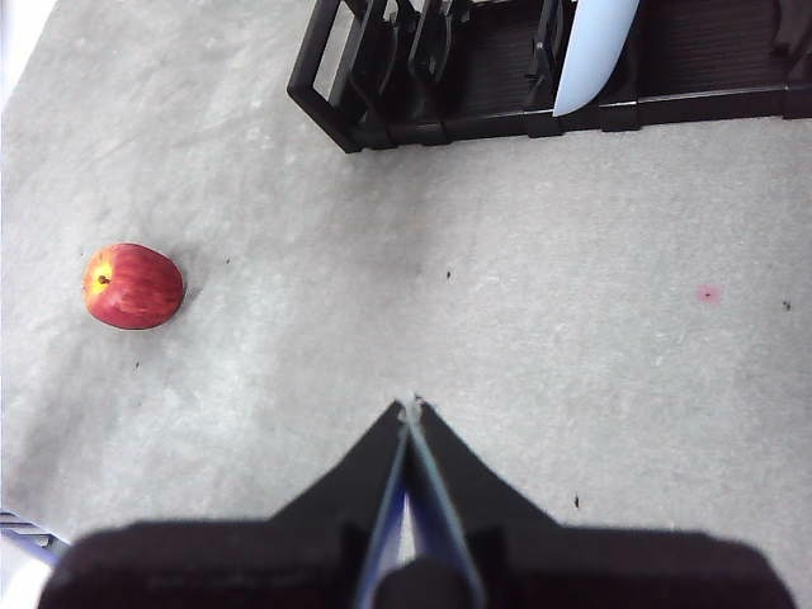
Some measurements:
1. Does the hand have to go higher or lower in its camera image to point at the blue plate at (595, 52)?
up
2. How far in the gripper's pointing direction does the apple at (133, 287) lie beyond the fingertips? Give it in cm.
32.0
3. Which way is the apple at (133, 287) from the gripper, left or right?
left
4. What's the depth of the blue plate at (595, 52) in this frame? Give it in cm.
27.4
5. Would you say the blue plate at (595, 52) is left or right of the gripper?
right
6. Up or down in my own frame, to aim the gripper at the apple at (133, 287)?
down
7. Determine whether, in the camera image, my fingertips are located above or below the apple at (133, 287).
below
